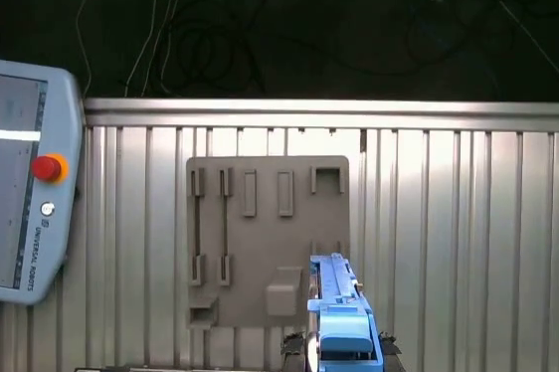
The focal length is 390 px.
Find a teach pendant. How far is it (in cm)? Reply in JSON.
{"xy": [20, 186], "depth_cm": 48.1}
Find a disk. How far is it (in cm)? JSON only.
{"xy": [338, 300], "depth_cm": 15.9}
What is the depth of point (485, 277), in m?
0.501
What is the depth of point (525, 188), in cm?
49.9
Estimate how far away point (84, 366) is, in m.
0.517
